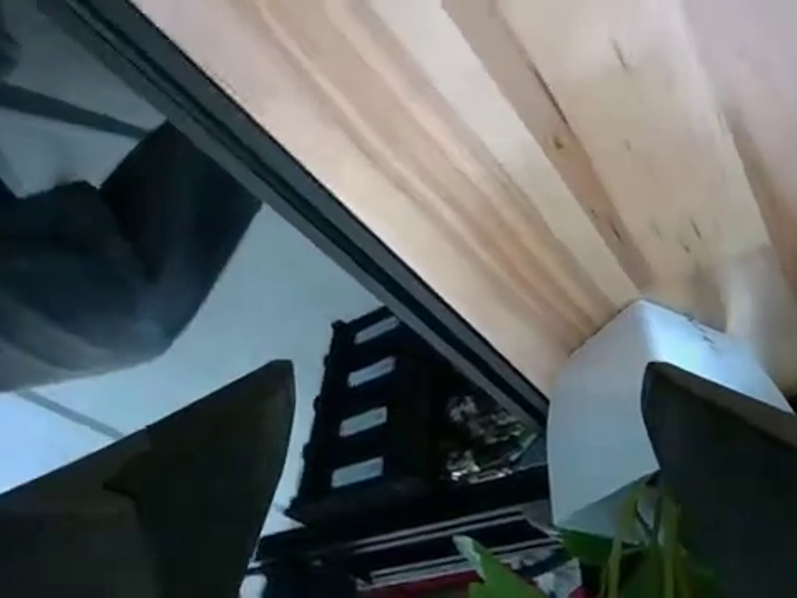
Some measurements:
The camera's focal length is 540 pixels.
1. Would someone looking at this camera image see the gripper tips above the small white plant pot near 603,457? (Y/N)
Y.
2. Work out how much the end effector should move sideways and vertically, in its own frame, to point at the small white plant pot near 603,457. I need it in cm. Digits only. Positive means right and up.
[5, -6]
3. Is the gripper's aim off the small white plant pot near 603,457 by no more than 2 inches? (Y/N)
N.
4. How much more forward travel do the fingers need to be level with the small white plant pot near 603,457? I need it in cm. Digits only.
6
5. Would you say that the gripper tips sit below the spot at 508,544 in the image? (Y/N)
N.
